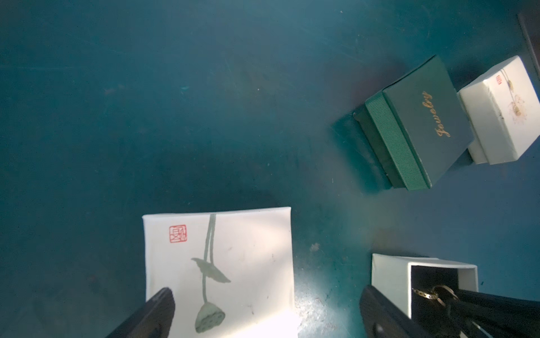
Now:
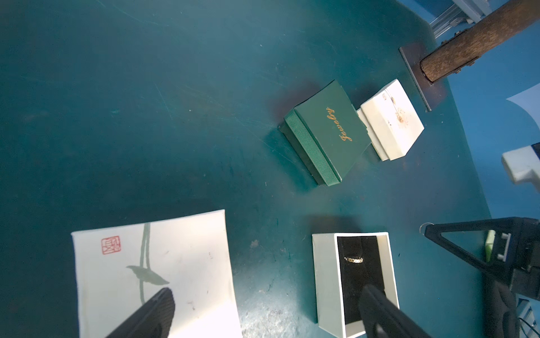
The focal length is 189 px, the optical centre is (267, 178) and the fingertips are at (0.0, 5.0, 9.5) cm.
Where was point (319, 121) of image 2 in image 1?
[411, 109]
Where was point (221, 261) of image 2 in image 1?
[284, 265]
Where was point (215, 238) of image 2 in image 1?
[279, 239]
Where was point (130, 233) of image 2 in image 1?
[196, 223]
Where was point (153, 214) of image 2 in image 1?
[216, 203]
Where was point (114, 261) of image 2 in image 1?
[180, 251]
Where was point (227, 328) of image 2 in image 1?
[284, 337]
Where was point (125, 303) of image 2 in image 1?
[188, 297]
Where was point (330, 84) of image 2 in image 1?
[429, 61]
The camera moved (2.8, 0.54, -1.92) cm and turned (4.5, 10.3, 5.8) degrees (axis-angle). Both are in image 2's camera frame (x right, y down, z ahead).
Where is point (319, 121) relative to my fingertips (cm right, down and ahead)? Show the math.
Same point in image 1: (411, 109)
Lens distortion: small
Corrected for the turn = (411, 109) rotated by (-4.5, -10.3, -5.8) degrees = (355, 121)
Shift in x = 355 - 319 = 36 px
Pixels from centre = 355 - 267 = 88 px
Depth = (focal length · move right - pixels from centre · move ahead) / shift = (189 · 2.8 - 88 · (-1.92)) / 36 = (529.2 - (-168.96)) / 36 = 698.16 / 36 = 19.4 cm
Right of the camera ≈ 5.3 cm
Down from the camera ≈ -5.4 cm
Offset = (right, down, depth) - fingertips = (5.3, -5.4, 19.4) - (0.0, 5.0, 9.5) = (5.3, -10.4, 9.9) cm
If I closed now, would that point be between the fingertips? no
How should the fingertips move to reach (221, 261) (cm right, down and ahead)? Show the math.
Same point in image 1: (284, 265)
Lens distortion: small
Corrected for the turn = (284, 265) rotated by (-4.5, -10.3, -5.8) degrees = (260, 283)
Shift in x = 260 - 221 = 39 px
Pixels from centre = 260 - 267 = -7 px
Depth = (focal length · move right - pixels from centre · move ahead) / shift = (189 · 2.8 - (-7) · (-1.92)) / 39 = (529.2 - 13.44) / 39 = 515.76 / 39 = 13.2 cm
Right of the camera ≈ -3.2 cm
Down from the camera ≈ 5.4 cm
Offset = (right, down, depth) - fingertips = (-3.2, 5.4, 13.2) - (0.0, 5.0, 9.5) = (-3.2, 0.4, 3.7) cm
If I closed now, would that point be between the fingertips? no
